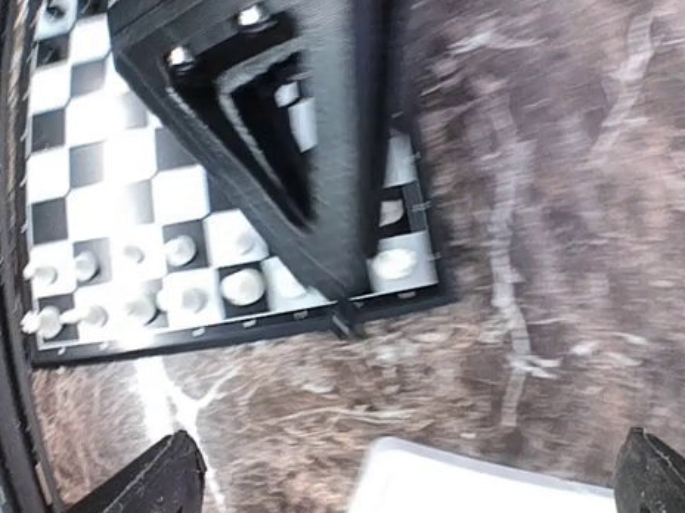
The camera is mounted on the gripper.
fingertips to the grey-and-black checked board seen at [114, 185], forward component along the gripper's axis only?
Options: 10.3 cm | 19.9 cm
19.9 cm
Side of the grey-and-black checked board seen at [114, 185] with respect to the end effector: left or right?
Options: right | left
left
